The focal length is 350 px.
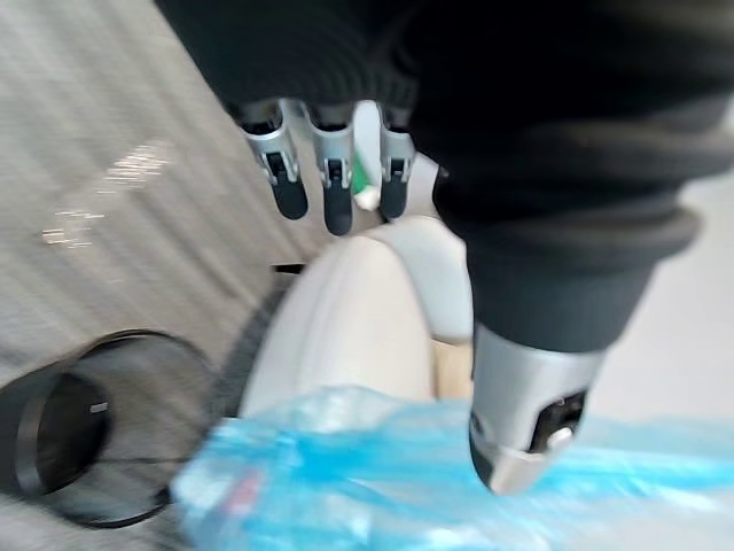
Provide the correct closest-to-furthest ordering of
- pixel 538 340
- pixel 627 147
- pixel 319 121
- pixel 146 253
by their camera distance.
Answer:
pixel 627 147
pixel 538 340
pixel 319 121
pixel 146 253

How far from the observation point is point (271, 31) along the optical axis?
5.8cm

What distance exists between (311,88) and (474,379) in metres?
0.078

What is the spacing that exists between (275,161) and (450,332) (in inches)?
35.38

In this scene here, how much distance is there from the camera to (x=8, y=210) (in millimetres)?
556

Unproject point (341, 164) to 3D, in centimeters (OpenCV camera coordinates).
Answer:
(-1.6, -5.5, 15.7)

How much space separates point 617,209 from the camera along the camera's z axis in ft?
0.165

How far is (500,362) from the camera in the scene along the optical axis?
0.075 metres

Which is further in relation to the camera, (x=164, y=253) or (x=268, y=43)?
(x=164, y=253)

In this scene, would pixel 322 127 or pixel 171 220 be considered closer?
pixel 322 127

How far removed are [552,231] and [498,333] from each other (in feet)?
0.084

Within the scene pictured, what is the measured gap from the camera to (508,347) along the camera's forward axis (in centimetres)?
7.1

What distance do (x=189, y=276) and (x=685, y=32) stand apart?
2.843ft

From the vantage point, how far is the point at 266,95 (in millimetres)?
74

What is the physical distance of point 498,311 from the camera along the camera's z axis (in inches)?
2.67

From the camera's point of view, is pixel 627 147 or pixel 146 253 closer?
pixel 627 147

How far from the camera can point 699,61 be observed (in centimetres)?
4.0

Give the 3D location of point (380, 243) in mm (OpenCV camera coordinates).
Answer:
(9, -108, 869)

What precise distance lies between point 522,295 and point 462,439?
0.169 metres

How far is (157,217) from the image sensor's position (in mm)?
750

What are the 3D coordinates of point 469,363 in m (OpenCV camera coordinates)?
(0.243, 0.199, 0.903)

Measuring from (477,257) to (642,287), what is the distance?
0.094 feet

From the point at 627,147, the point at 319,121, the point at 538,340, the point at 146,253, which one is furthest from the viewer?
the point at 146,253
